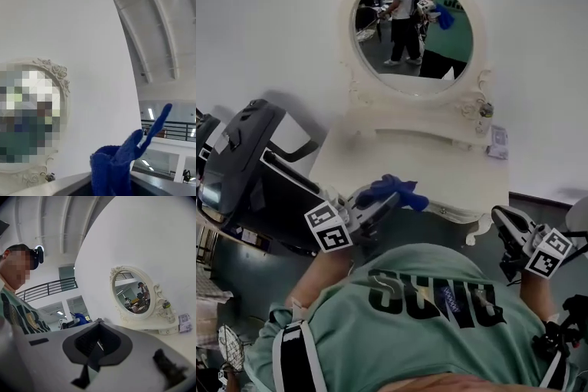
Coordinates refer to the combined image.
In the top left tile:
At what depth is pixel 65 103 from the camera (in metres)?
0.635

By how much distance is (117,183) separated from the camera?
0.060 metres

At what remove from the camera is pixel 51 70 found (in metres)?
0.585

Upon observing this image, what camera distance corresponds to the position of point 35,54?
52.7 cm

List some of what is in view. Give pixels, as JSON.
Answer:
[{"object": "mirror", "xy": [18, 120]}, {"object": "blue cloth", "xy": [116, 187]}]

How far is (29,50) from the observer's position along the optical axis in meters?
0.503

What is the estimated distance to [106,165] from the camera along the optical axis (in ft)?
0.224

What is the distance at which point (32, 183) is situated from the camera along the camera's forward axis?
379 mm

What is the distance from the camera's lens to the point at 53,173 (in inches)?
18.80
